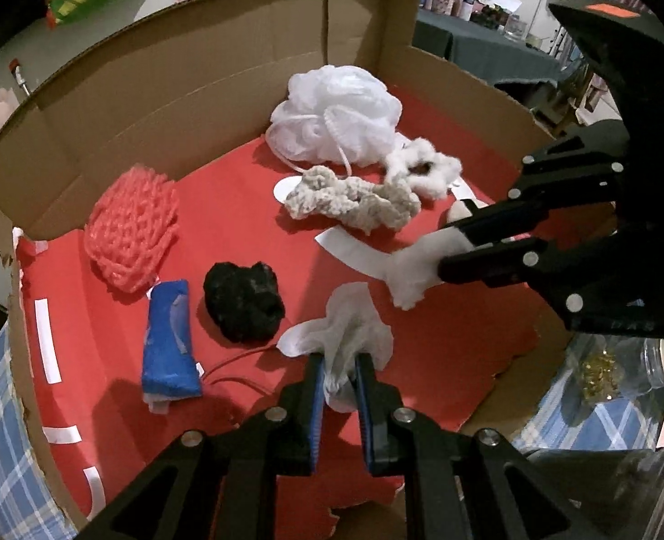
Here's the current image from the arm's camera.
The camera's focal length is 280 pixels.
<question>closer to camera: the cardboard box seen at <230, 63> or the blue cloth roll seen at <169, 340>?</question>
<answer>The blue cloth roll.</answer>
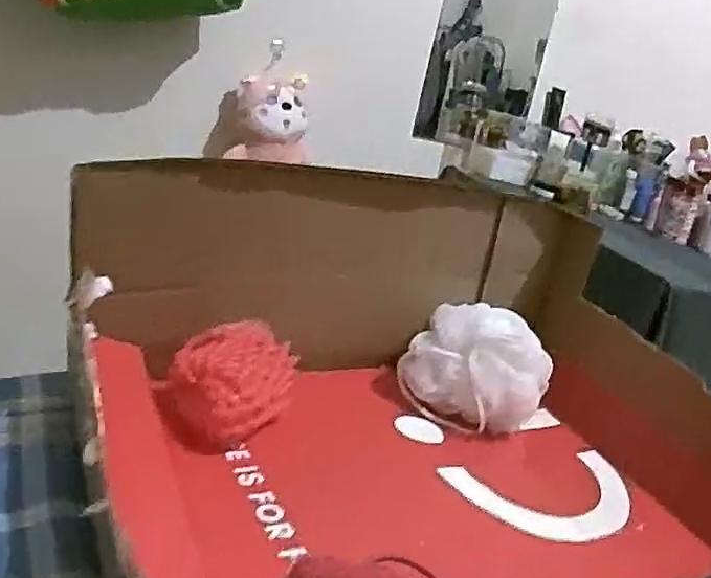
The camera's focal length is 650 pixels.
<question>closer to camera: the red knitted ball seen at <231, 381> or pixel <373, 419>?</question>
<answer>The red knitted ball seen at <231, 381>.</answer>
